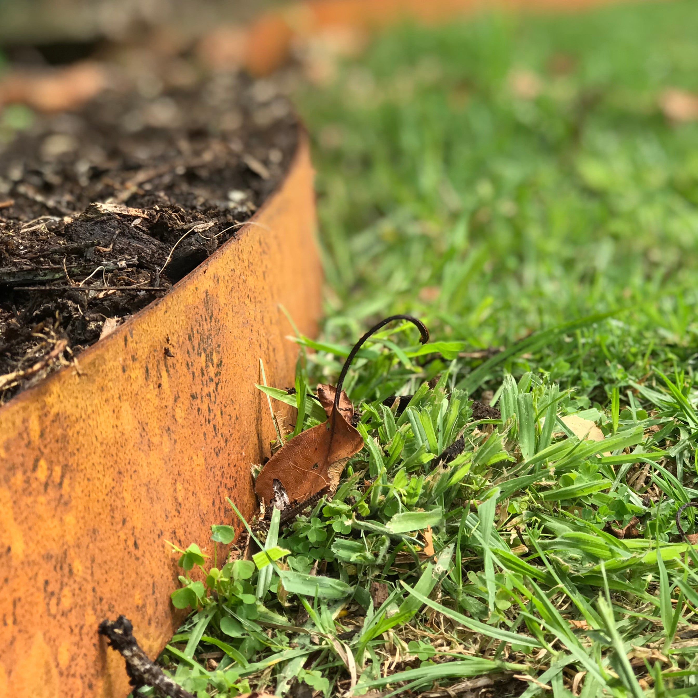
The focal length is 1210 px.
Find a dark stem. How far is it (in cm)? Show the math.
Position in the image: (361, 343)
Edges: (328, 427), (410, 315)
Span in the image = √((410 − 328)² + (427 − 315)²) = 139 px
Actual span ≈ 5.0 cm
Depth = focal length × actual span / span in the image = 1210 × 5.0 / 139 = 43.5 cm
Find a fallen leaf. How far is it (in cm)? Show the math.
Position in the image: (318, 444)
Edges: (276, 505), (404, 316)
Span in the image = √((404 − 276)² + (505 − 316)²) = 228 px
Actual span ≈ 7.7 cm
Depth = focal length × actual span / span in the image = 1210 × 7.7 / 228 = 40.9 cm
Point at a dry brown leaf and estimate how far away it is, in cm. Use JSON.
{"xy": [42, 89], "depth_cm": 85.5}
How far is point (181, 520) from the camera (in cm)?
37.9
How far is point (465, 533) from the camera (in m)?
0.389
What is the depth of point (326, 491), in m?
0.401
